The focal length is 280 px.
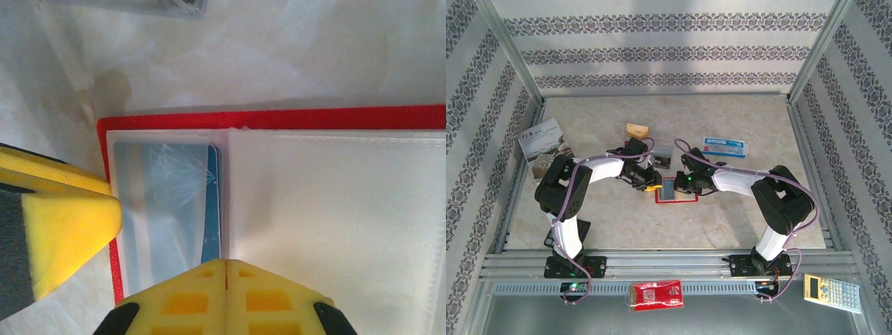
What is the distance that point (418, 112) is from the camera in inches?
2.70

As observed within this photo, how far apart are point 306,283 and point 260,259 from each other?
1.7 centimetres

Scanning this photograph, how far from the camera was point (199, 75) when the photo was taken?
100mm

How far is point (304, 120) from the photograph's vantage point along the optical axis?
8.3 cm

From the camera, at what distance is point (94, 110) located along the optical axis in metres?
0.135

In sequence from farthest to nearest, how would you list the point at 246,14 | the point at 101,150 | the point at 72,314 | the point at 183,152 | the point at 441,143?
1. the point at 72,314
2. the point at 101,150
3. the point at 183,152
4. the point at 246,14
5. the point at 441,143

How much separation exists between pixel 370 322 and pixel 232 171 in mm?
63

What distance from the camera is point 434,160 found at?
0.068m

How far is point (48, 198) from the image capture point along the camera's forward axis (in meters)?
0.087

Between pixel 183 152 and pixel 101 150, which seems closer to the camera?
pixel 183 152

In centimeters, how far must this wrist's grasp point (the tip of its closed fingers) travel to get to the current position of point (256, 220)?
2.1

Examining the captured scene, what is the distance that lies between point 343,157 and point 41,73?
16.3cm

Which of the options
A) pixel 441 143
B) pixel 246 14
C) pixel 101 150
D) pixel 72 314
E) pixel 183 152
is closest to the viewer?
pixel 441 143

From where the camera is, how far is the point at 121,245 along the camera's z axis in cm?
13.7

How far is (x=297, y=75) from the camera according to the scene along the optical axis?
0.272 ft

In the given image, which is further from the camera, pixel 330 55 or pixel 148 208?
pixel 148 208

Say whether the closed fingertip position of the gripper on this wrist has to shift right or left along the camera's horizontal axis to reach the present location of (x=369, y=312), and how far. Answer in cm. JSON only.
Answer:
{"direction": "right", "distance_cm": 4.3}

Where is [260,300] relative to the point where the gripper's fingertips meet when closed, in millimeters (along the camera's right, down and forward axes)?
(9, -1, -22)

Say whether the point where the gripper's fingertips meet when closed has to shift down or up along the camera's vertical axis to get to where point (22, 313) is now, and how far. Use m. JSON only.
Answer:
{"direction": "down", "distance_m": 0.094}

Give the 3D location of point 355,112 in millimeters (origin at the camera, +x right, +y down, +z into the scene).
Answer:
(37, -16, 76)

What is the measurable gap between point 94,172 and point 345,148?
0.124m

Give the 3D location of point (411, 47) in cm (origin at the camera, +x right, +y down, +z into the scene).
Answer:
(4.7, -3.1, 6.7)

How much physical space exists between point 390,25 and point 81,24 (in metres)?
0.127

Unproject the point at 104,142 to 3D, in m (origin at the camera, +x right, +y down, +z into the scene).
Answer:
(-0.058, -0.014, 0.134)

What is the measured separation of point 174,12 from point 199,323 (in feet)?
0.330

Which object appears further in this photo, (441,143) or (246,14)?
(246,14)

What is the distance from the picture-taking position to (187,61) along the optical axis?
0.333 feet
